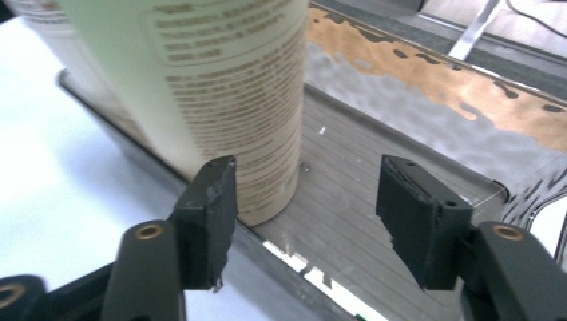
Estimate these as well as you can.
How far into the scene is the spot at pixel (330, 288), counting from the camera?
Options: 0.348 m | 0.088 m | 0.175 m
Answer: 0.175 m
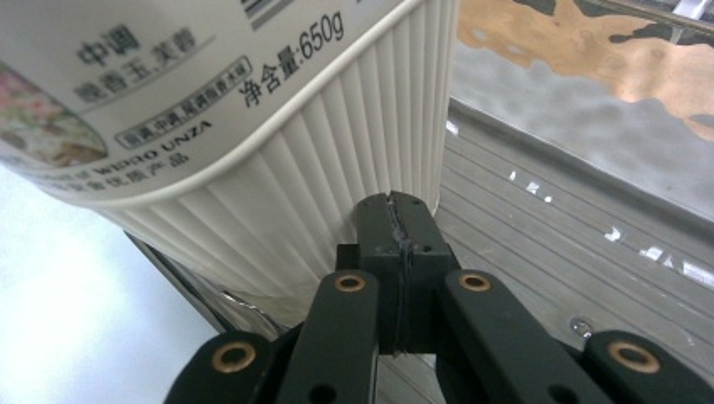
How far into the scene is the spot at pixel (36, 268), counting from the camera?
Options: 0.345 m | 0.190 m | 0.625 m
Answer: 0.190 m
